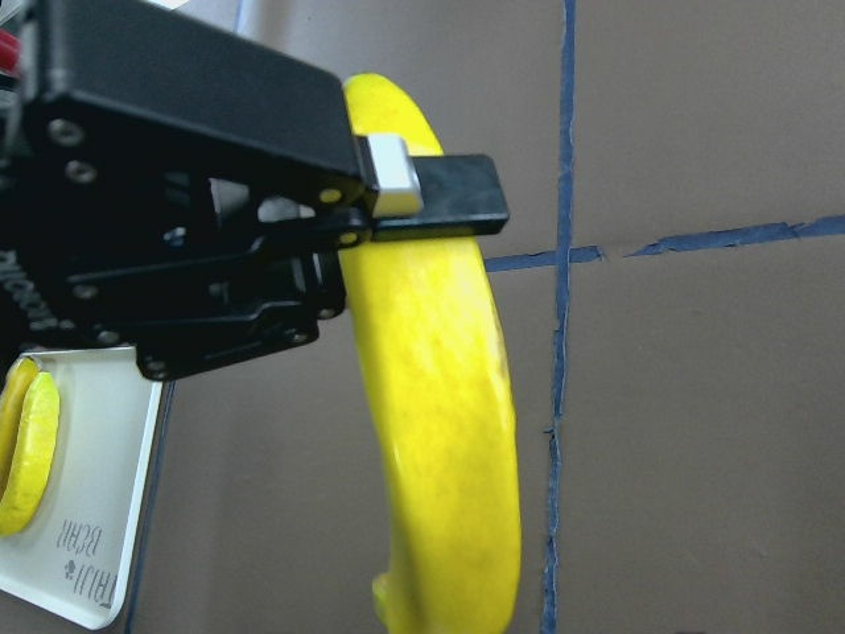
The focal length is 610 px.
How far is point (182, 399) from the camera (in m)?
0.584
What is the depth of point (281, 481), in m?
0.487
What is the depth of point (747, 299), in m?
0.328
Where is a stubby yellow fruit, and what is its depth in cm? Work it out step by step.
Position in the image: (420, 297)
Opposite edges: (380, 443), (514, 430)
Size in pixels = √((514 - 380)² + (443 - 430)²) = 135 px
Actual size ≈ 3.5 cm
Depth = focal length · actual size / size in pixels = 610 · 3.5 / 135 = 15.8 cm
